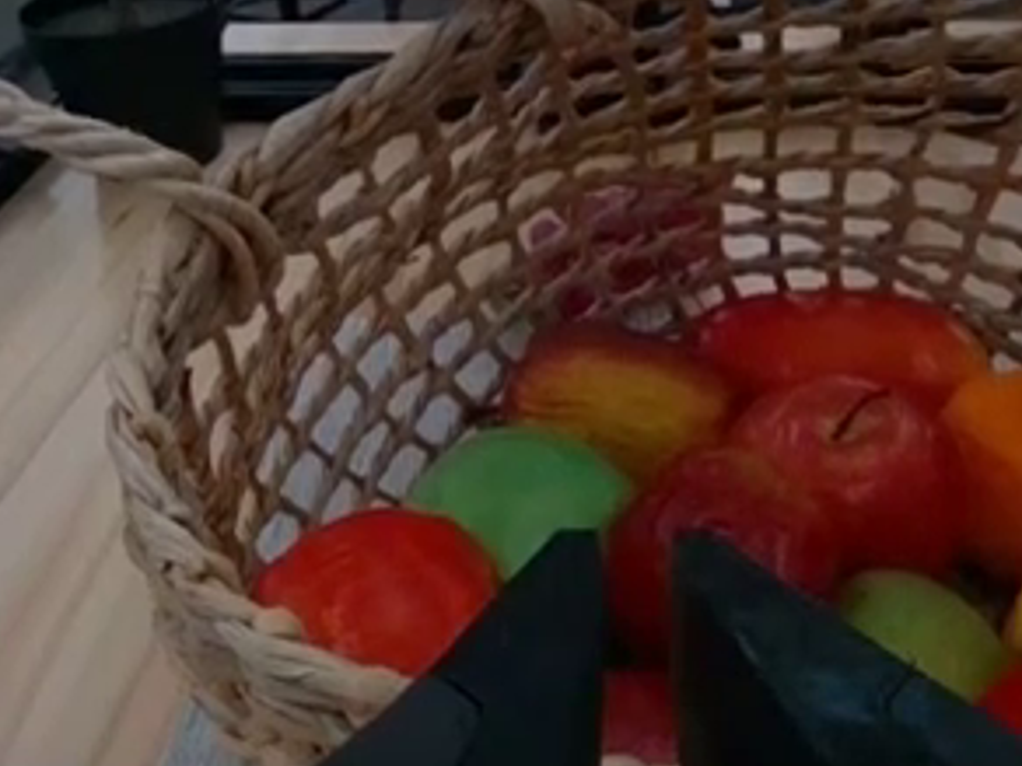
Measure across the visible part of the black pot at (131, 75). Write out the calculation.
True size ≈ 10.1 cm
Edge pixels: (38, 56), (219, 66)
Apparent size = √((219 - 38)² + (66 - 56)²) = 181 px
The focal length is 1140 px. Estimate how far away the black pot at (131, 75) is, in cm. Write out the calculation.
Distance = focal length × true size / apparent size = 1140 × 10.1 / 181 = 63.6 cm
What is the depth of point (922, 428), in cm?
33.4
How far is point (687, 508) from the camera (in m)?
0.303
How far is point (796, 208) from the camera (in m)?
0.363
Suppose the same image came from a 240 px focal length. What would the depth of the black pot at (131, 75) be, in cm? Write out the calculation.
Distance = focal length × true size / apparent size = 240 × 10.1 / 181 = 13.4 cm
